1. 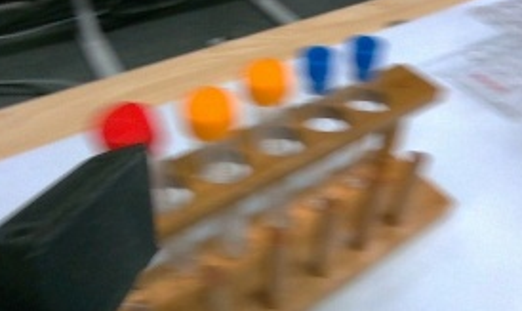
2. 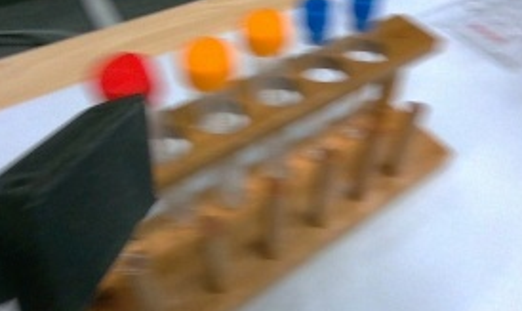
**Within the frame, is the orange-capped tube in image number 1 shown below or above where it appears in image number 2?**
below

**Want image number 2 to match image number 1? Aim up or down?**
up

